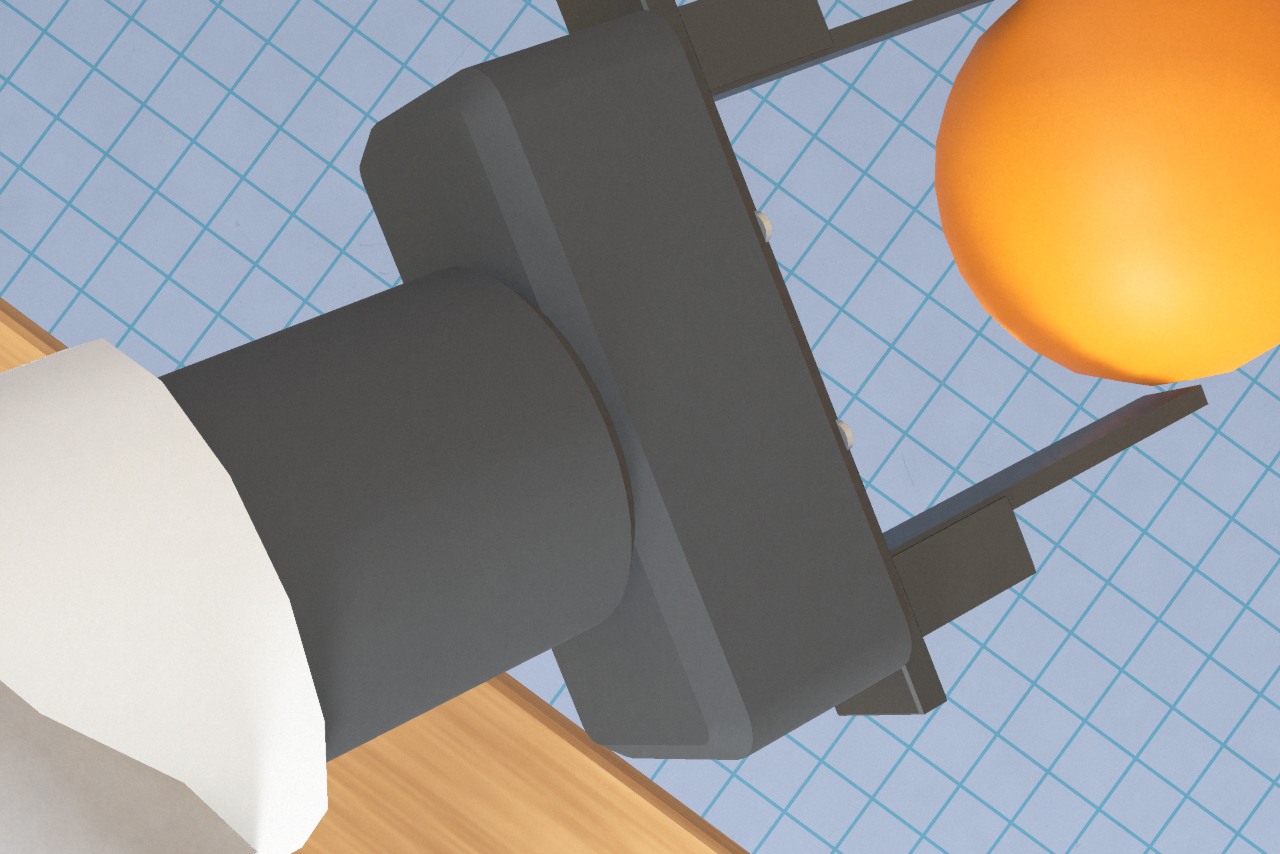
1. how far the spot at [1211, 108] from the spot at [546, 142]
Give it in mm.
Around 116 millimetres
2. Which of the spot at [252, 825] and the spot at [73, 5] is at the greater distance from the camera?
The spot at [73, 5]
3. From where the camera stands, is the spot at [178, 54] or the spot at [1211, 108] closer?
The spot at [1211, 108]
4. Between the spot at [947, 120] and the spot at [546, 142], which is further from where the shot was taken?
The spot at [947, 120]
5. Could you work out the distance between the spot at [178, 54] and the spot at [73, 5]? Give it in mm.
Around 80 millimetres
